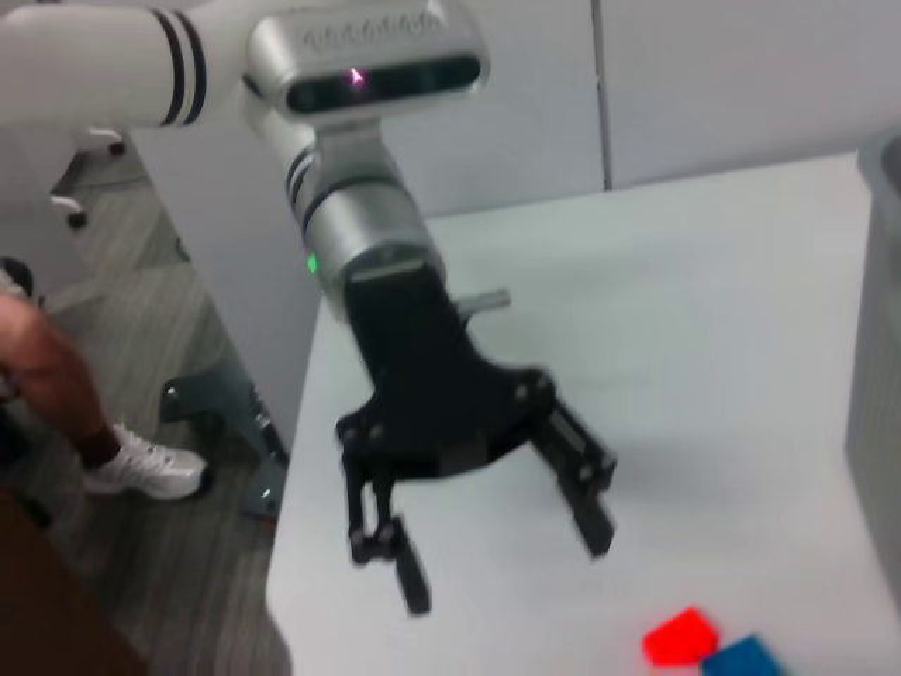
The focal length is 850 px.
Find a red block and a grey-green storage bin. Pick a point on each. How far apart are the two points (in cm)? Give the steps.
Red block: pixel (683, 641), depth ≈ 41.3 cm
Grey-green storage bin: pixel (874, 418), depth ≈ 41.6 cm
Gap in the image plane ≈ 14.2 cm
Depth gap = 41.6 − 41.3 = 0.3 cm
Total distance = √(gap in the image plane² + depth gap²) = √(14.2² + 0.3²) = 14.2 cm
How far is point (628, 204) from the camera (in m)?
0.723
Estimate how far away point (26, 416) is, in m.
1.817
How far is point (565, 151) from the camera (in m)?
0.724
